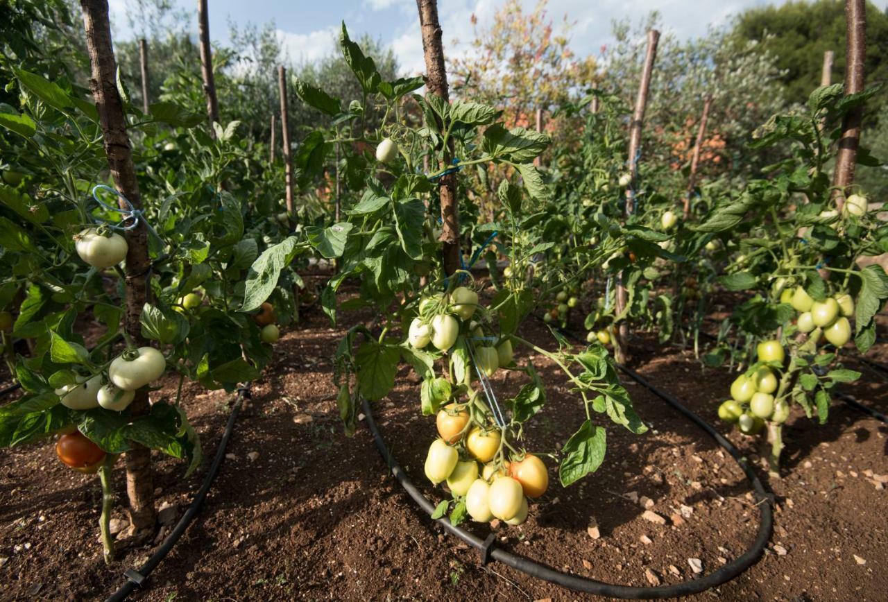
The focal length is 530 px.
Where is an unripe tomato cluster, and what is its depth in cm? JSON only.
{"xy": [757, 393], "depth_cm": 117.1}
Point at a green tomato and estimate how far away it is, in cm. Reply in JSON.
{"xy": [137, 367], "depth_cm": 69.3}
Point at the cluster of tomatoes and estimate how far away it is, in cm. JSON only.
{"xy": [468, 422], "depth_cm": 76.1}
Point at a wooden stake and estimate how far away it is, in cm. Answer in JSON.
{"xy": [633, 176], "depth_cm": 163.5}
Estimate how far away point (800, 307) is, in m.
1.08
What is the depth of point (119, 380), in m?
0.69
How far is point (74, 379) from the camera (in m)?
0.70
